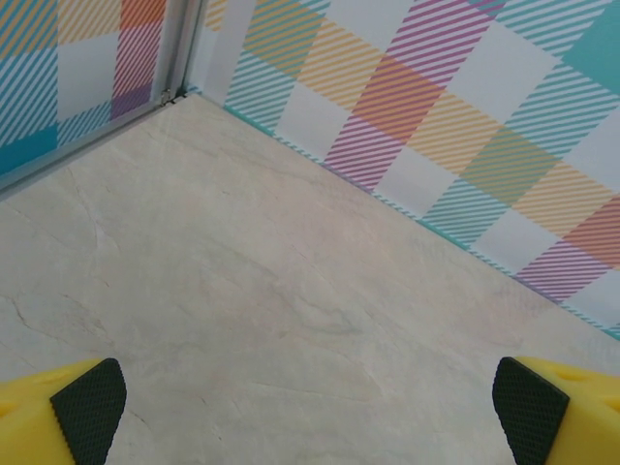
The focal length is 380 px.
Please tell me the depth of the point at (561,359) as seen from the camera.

Its depth is about 47.5 cm.

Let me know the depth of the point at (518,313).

I'd estimate 50.6 cm.

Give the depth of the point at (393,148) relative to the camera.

It's about 53.3 cm away.

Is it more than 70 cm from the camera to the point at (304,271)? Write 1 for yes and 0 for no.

0

